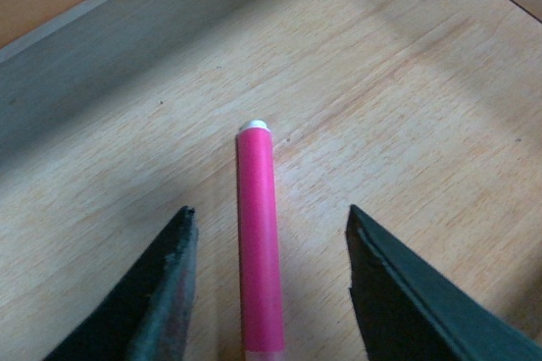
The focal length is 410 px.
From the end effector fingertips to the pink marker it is 0.08 m.
